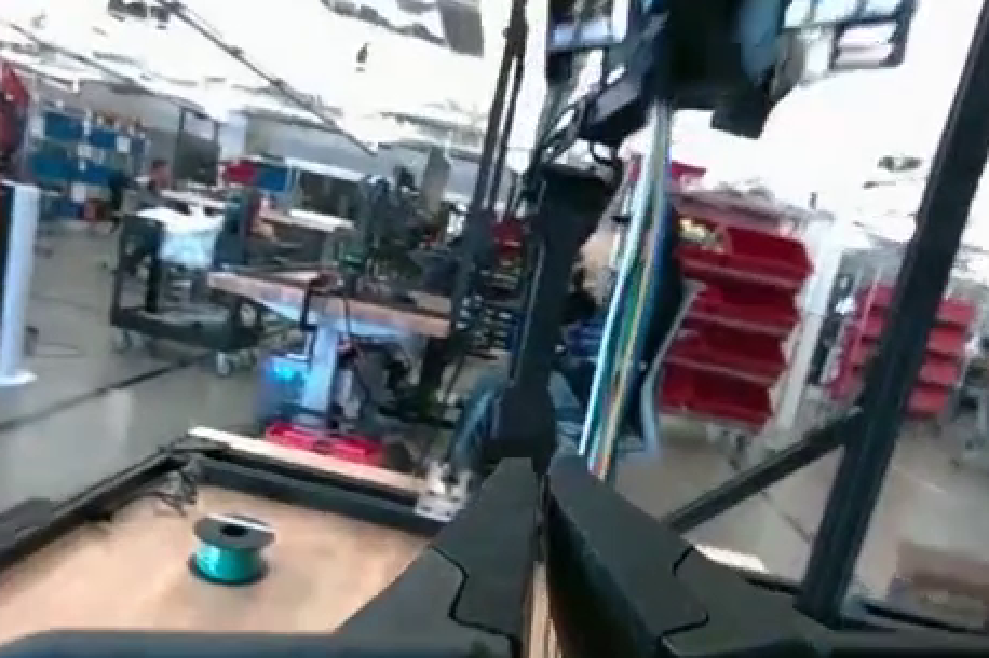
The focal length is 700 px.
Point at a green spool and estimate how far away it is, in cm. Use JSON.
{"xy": [227, 559], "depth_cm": 58.1}
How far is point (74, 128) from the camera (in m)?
4.502
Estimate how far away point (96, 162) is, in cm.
456.8
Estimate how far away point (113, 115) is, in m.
4.623
